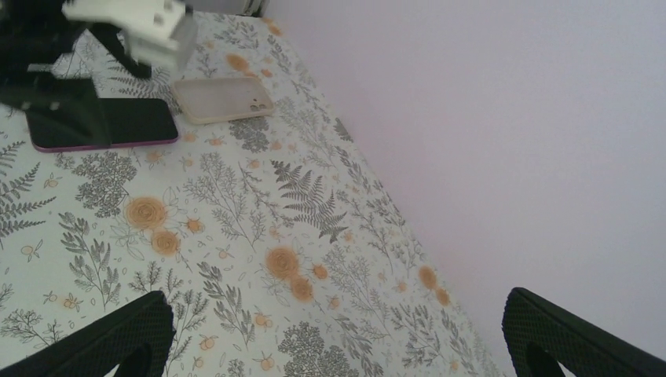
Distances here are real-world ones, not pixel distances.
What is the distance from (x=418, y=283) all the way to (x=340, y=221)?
0.167m

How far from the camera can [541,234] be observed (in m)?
0.459

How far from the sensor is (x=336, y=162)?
1.945ft

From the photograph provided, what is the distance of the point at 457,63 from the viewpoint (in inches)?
18.84

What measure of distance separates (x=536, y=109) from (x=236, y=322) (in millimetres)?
446

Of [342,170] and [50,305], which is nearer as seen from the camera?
[50,305]

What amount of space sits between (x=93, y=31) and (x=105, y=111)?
0.181 meters

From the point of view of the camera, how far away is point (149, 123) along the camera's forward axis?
0.429m

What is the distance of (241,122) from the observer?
52.3 centimetres

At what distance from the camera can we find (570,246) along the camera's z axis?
438 millimetres

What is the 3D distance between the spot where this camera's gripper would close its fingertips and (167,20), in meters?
0.241

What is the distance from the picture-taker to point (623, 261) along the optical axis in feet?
1.320

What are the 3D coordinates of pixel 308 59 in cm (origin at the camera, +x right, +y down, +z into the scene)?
(-5.3, -26.7, 68.0)

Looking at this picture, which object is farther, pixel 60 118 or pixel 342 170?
pixel 342 170

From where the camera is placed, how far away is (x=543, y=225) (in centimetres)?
45.5

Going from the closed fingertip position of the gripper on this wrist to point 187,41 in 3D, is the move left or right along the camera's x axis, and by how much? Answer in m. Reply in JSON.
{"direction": "left", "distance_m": 0.110}

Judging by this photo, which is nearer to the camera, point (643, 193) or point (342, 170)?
point (643, 193)

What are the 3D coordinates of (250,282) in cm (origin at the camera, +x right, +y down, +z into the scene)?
(-10.1, 10.9, 40.4)

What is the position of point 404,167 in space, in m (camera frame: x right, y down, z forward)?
(0.122, -0.042, 0.590)

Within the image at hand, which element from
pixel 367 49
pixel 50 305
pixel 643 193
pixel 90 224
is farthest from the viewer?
pixel 367 49

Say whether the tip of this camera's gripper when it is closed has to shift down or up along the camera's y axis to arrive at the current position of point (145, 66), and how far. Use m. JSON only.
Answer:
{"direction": "up", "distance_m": 0.160}

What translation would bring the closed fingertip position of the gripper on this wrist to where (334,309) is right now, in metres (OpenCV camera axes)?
(-0.001, 0.123, 0.351)

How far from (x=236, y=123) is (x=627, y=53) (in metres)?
0.492

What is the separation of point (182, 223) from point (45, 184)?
0.136 metres

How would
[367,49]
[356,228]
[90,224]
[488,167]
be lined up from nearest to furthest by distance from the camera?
[90,224] → [488,167] → [356,228] → [367,49]

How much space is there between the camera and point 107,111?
40.9 centimetres

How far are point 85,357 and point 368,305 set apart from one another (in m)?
0.445
